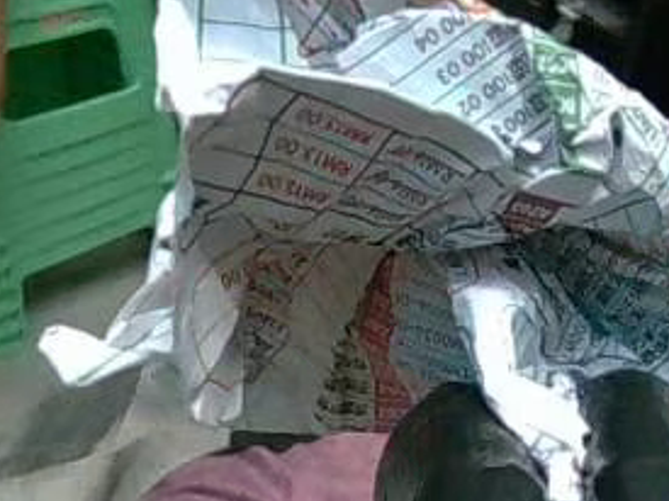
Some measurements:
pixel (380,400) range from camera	12 cm
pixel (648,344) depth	11 cm
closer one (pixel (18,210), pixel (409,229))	pixel (409,229)
